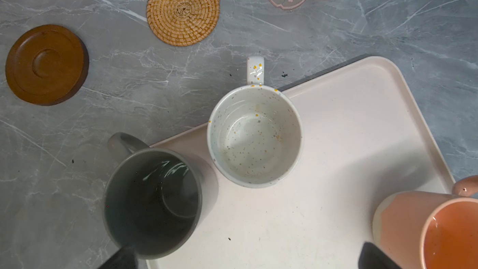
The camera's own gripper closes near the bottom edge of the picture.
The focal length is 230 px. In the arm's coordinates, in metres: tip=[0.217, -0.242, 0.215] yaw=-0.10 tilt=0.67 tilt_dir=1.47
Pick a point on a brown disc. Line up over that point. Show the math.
Brown disc: pixel (47, 64)
Where the gripper would land: (246, 204)
Gap right in the image ≈ -0.279 m
Gap up in the image ≈ 0.178 m
Image right, in the arm's axes = (cos(yaw), sin(yaw)) = (cos(-0.10), sin(-0.10)) = (0.995, -0.100)
Image up, in the arm's axes = (-sin(yaw), cos(yaw)) = (0.100, 0.995)
Move = gap right · image right + gap up · image up = -0.279 · (0.995, -0.100) + 0.178 · (0.100, 0.995) = (-0.260, 0.205) m
New position = tip + move = (0.217, -0.242) + (-0.260, 0.205) = (-0.043, -0.037) m
Distance to move = √((-0.260)² + 0.205²) = 0.331 m
Already lined up (within 0.02 m)? 0.331 ≥ 0.02, so no
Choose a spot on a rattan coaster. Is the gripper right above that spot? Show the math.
Rattan coaster: pixel (182, 10)
Where the gripper would land: (246, 204)
Gap right in the image ≈ -0.091 m
Gap up in the image ≈ 0.254 m
Image right, in the arm's axes = (cos(yaw), sin(yaw)) = (cos(-0.10), sin(-0.10)) = (0.995, -0.100)
Image up, in the arm's axes = (-sin(yaw), cos(yaw)) = (0.100, 0.995)
Move = gap right · image right + gap up · image up = -0.091 · (0.995, -0.100) + 0.254 · (0.100, 0.995) = (-0.065, 0.262) m
New position = tip + move = (0.217, -0.242) + (-0.065, 0.262) = (0.152, 0.020) m
Distance to move = √((-0.065)² + 0.262²) = 0.270 m
Lined up (within 0.02 m)? 0.270 ≥ 0.02, so no
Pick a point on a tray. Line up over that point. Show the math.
Tray: pixel (283, 262)
Where the gripper would land: (246, 204)
Gap right in the image ≈ 0.046 m
Gap up in the image ≈ -0.065 m
Image right, in the arm's axes = (cos(yaw), sin(yaw)) = (cos(-0.10), sin(-0.10)) = (0.995, -0.100)
Image up, in the arm's axes = (-sin(yaw), cos(yaw)) = (0.100, 0.995)
Move = gap right · image right + gap up · image up = 0.046 · (0.995, -0.100) + (-0.065) · (0.100, 0.995) = (0.039, -0.069) m
New position = tip + move = (0.217, -0.242) + (0.039, -0.069) = (0.256, -0.311) m
Distance to move = √(0.039² + (-0.069)²) = 0.079 m
Already lined up (within 0.02 m)? 0.079 ≥ 0.02, so no
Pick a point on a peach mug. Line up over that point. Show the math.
Peach mug: pixel (472, 258)
Where the gripper would land: (246, 204)
Gap right in the image ≈ 0.223 m
Gap up in the image ≈ -0.044 m
Image right, in the arm's axes = (cos(yaw), sin(yaw)) = (cos(-0.10), sin(-0.10)) = (0.995, -0.100)
Image up, in the arm's axes = (-sin(yaw), cos(yaw)) = (0.100, 0.995)
Move = gap right · image right + gap up · image up = 0.223 · (0.995, -0.100) + (-0.044) · (0.100, 0.995) = (0.217, -0.066) m
New position = tip + move = (0.217, -0.242) + (0.217, -0.066) = (0.434, -0.308) m
Distance to move = √(0.217² + (-0.066)²) = 0.227 m
Already lined up (within 0.02 m)? 0.227 ≥ 0.02, so no
